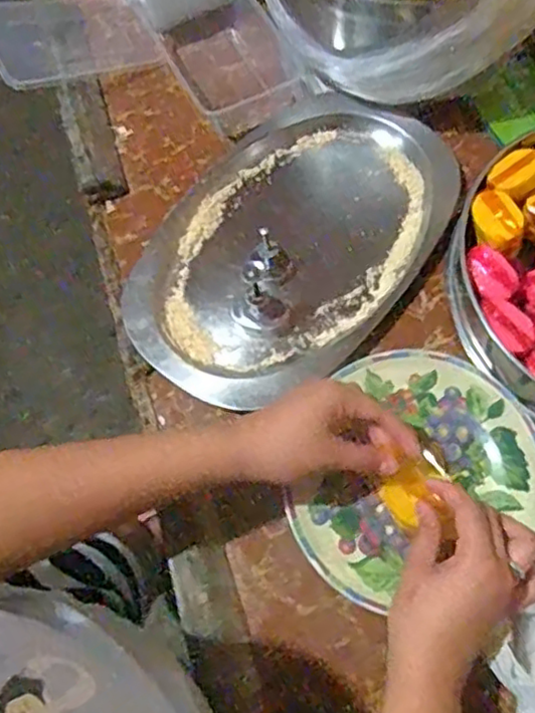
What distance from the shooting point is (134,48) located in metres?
0.713

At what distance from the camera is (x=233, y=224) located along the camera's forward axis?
0.635 metres

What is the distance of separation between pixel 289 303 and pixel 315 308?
0.024 m

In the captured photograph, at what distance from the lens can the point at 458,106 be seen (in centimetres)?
64.4

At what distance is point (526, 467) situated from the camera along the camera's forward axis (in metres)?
0.514

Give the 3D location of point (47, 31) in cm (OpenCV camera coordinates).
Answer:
(-22.6, -33.8, 70.4)

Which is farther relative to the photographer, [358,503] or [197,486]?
[358,503]

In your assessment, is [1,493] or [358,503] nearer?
[1,493]

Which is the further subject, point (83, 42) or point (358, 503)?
point (83, 42)

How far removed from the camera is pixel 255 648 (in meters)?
0.495

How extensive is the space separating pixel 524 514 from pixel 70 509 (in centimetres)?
32.6

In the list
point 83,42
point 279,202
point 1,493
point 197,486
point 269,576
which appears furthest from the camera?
point 83,42

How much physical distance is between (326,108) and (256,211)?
131 mm

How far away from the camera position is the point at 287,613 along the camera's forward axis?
1.660ft

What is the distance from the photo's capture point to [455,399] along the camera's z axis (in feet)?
1.779

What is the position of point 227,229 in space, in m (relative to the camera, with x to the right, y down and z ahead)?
(-0.036, -0.120, 0.632)

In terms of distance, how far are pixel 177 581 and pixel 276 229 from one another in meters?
0.320

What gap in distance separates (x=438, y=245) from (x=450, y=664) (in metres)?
0.353

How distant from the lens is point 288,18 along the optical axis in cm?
66.8

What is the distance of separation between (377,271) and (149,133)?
0.281 meters

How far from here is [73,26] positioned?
0.712m

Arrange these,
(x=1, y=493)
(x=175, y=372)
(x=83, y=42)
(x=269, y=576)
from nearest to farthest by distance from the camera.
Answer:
(x=1, y=493) < (x=269, y=576) < (x=175, y=372) < (x=83, y=42)

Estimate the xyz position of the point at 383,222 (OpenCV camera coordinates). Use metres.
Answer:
(0.111, -0.128, 0.622)
